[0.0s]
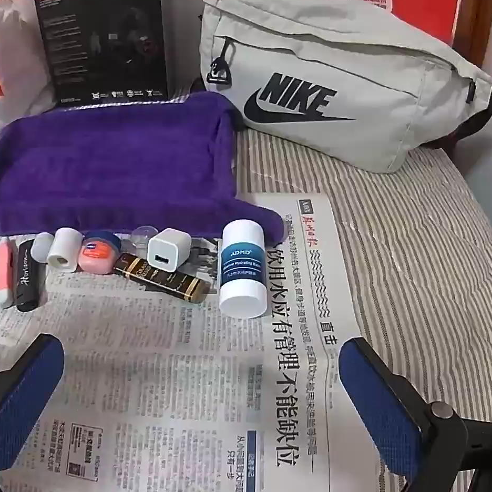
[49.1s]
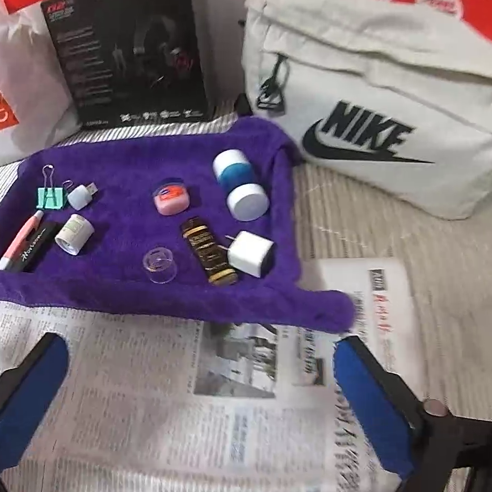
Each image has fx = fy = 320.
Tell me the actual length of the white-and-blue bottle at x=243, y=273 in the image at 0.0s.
approximately 8.1 centimetres
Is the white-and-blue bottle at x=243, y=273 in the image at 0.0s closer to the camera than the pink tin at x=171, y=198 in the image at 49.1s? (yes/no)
yes
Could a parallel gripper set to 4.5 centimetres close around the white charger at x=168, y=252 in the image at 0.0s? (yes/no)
yes
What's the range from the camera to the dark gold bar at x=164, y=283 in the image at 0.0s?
approximately 26.1 centimetres
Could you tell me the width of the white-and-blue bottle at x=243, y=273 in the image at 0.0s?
approximately 3.6 centimetres
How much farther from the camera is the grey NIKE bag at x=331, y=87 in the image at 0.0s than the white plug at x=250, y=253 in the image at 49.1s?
6.6 centimetres
